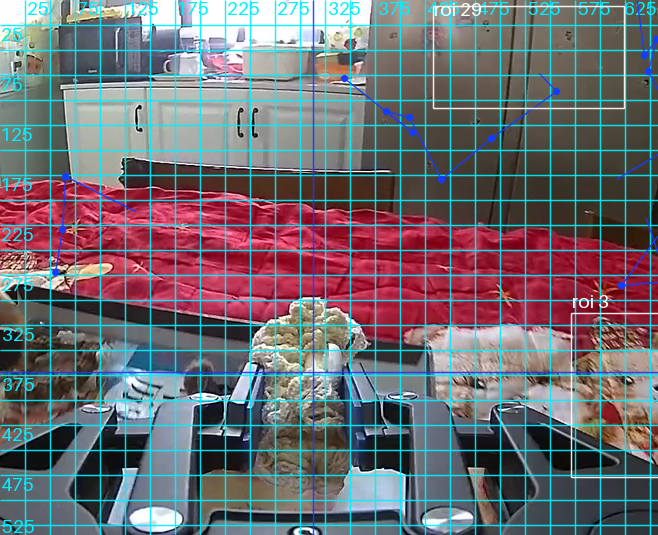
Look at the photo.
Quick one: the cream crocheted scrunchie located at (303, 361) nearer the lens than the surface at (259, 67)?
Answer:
Yes
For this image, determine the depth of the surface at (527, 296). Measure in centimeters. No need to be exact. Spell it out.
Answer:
Forty-five centimetres
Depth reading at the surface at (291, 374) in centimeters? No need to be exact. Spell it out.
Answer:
Fourteen centimetres
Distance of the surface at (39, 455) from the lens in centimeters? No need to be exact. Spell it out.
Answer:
Seven centimetres
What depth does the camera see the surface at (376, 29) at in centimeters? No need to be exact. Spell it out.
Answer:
One hundred twenty-five centimetres
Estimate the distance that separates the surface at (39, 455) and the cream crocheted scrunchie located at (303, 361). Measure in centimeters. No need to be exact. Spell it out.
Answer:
Nine centimetres
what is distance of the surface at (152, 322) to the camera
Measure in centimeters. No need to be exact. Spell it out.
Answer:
Thirty-four centimetres
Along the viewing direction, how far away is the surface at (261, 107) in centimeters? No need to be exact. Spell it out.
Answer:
One hundred seventy-seven centimetres
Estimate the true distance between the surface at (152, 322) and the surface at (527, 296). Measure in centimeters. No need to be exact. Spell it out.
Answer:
Thirty-three centimetres
